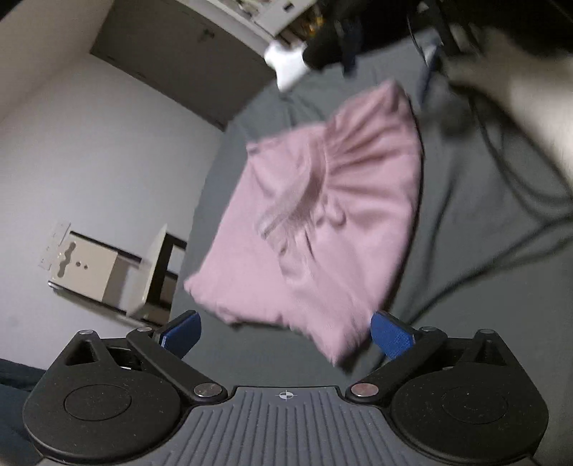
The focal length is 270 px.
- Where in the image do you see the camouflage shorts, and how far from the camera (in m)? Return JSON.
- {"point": null, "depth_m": null}
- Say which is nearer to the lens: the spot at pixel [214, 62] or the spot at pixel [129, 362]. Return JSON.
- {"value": "spot at pixel [129, 362]"}
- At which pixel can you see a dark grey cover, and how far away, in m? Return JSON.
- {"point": [466, 222], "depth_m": 0.198}
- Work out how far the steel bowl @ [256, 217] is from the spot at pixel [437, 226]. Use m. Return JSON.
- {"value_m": null}
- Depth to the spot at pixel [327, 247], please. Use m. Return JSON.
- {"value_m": 0.308}
